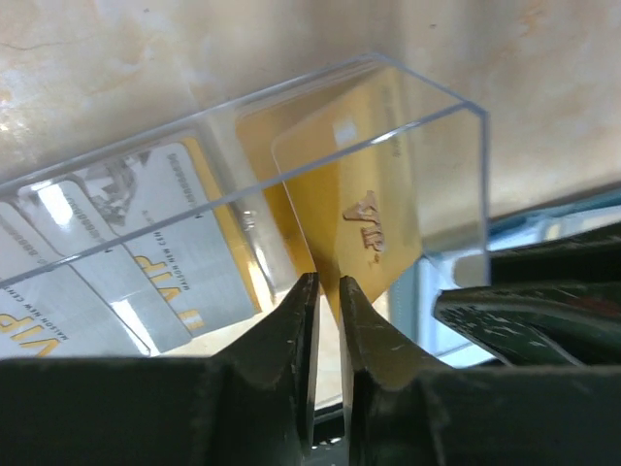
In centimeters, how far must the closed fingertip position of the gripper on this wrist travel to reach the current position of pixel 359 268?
1.6

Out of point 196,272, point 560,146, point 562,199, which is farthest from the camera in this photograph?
point 562,199

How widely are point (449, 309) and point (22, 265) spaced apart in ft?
0.492

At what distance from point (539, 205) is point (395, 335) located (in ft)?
0.525

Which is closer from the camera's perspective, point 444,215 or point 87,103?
point 87,103

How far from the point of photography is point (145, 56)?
131 mm

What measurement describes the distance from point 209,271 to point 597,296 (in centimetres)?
13.1

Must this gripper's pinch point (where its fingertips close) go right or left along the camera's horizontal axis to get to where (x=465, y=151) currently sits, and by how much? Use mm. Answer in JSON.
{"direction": "right", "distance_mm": 62}

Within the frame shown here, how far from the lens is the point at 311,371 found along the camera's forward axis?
111 millimetres

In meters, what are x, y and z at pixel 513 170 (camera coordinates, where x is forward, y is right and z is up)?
(0.193, 0.096, 0.029)

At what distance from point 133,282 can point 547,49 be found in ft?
0.612

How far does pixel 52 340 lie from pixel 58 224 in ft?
0.177

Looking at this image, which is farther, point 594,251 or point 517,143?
point 517,143

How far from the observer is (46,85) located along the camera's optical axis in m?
0.129

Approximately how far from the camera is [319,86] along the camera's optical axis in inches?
5.77

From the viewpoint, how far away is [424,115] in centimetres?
16.2

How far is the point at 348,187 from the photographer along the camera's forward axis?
14.7 cm

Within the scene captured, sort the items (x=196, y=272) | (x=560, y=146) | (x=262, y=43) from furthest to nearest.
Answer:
(x=560, y=146)
(x=196, y=272)
(x=262, y=43)

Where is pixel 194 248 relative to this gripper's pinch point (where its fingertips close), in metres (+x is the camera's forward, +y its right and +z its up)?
(0.012, -0.050, 0.014)

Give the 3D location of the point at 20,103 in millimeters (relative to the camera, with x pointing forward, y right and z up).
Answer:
(130, -88, 40)

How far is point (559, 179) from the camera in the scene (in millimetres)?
203

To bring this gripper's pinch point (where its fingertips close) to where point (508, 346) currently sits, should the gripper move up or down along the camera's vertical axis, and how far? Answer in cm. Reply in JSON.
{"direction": "down", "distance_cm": 1.8}

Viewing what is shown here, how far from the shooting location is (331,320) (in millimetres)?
221

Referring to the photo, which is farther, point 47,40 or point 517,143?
point 517,143

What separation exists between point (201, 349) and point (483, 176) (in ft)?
0.519

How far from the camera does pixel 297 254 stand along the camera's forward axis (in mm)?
168

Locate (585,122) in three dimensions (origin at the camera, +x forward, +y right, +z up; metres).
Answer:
(0.187, 0.127, 0.051)
